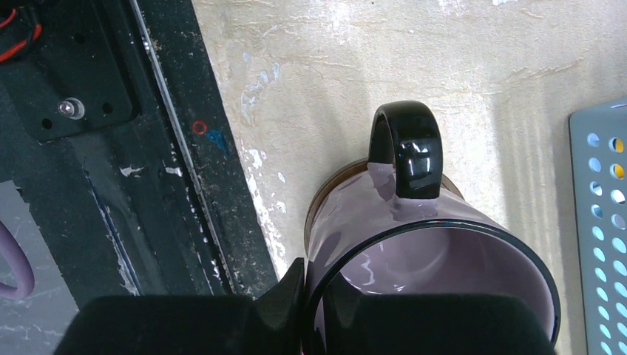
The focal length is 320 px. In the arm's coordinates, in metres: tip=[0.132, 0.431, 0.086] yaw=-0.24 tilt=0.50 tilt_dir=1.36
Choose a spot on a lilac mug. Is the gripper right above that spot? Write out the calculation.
Lilac mug: at (399, 221)
Where the gripper would land: (316, 209)
Gap right in the picture ~ 0.027 m
Gap up in the picture ~ 0.033 m (as if seen from straight overhead; perspective puts the point's pixel below the landing spot)
Picture right, in the arm's axes = (cos(yaw), sin(yaw)) = (cos(-0.24), sin(-0.24)) = (0.971, -0.238)
Picture up, in the arm's axes = (-sin(yaw), cos(yaw)) = (0.238, 0.971)
Move = gap right * picture right + gap up * picture up = 0.027 * (0.971, -0.238) + 0.033 * (0.238, 0.971) = (0.034, 0.026) m
New position = tip + move = (0.132, 0.431) + (0.034, 0.026) = (0.166, 0.457) m
Distance to move = sqrt(0.034**2 + 0.026**2) = 0.043 m
Lined up (within 0.02 m)? 0.043 >= 0.02, so no
